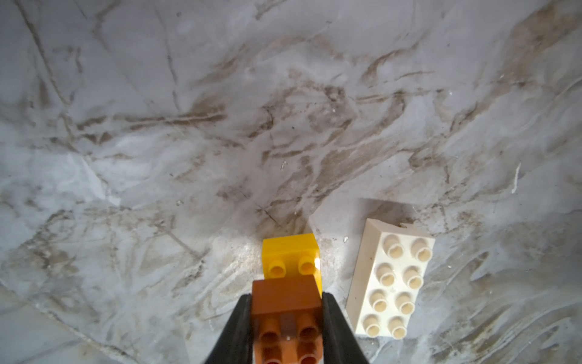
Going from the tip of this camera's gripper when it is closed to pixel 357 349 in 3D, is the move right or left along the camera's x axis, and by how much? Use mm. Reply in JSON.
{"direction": "right", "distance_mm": 21}

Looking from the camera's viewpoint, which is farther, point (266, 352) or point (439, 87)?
point (439, 87)

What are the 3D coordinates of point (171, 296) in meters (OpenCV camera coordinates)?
(-0.077, 0.067, 0.137)

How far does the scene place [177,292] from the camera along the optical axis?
0.136m

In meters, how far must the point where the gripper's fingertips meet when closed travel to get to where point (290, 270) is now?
0.022

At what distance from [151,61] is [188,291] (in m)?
0.130

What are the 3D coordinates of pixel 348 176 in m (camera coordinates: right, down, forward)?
(0.038, -0.007, 0.125)

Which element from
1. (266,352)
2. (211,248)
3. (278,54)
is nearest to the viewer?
(266,352)

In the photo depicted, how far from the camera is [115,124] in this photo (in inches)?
4.41

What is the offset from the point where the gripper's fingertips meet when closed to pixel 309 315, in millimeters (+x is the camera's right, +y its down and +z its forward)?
(9, 0, -8)

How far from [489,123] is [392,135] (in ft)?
0.193

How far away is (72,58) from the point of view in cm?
10.4

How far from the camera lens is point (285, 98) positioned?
0.114 m

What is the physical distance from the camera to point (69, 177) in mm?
117

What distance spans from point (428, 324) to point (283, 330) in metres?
0.131

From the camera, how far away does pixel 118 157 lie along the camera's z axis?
11.6cm

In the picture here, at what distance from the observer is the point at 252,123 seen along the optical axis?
116mm

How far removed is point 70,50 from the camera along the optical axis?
104mm

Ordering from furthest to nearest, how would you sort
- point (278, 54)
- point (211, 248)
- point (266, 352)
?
point (211, 248) → point (278, 54) → point (266, 352)

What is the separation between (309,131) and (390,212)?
7.1 centimetres

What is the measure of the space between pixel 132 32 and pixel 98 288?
14.5cm

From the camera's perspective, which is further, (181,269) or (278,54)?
(181,269)

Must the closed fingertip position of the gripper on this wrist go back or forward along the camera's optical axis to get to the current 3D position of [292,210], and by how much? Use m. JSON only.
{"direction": "forward", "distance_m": 0.033}

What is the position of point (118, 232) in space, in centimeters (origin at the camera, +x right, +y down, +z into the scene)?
(-10.4, 2.5, 12.5)

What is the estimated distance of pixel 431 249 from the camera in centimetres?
11.7

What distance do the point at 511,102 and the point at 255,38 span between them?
0.151 metres

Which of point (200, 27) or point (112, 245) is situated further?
point (112, 245)
